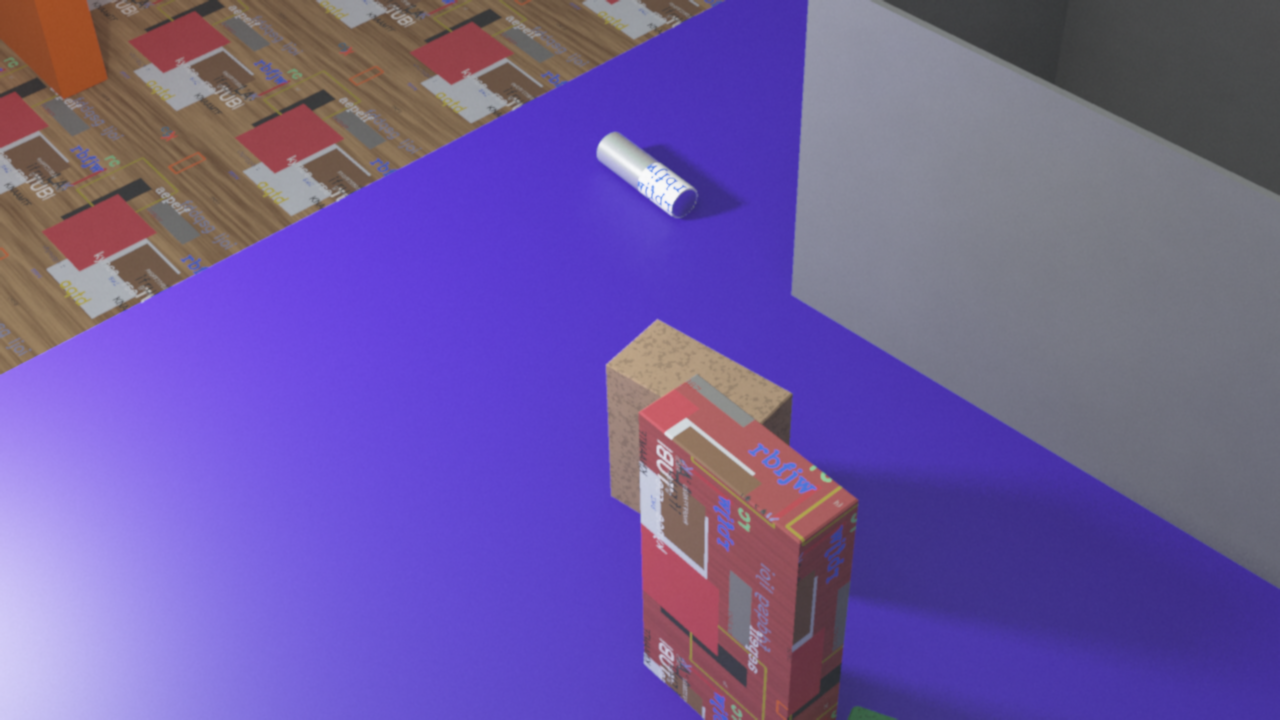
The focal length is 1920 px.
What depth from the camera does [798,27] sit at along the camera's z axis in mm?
1280

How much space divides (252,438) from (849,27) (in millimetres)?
382

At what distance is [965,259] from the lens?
0.978m

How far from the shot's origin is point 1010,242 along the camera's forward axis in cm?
94.7

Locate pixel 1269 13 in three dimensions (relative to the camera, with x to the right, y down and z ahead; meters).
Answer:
(0.355, -0.195, 1.079)

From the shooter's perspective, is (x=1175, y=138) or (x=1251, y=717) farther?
(x=1175, y=138)

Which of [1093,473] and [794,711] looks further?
[1093,473]

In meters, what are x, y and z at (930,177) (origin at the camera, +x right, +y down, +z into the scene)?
(0.146, -0.092, 0.963)

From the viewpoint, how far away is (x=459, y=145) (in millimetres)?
1198

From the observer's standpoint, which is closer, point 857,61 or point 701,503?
point 701,503

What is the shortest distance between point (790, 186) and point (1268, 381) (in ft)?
1.206

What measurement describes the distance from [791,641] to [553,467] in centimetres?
25.2

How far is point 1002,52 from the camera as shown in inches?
44.94

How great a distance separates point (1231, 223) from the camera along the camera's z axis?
0.842 metres

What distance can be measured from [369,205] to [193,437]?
203 millimetres

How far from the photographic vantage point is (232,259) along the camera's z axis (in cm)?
112.7

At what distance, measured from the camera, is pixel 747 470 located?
2.525 feet
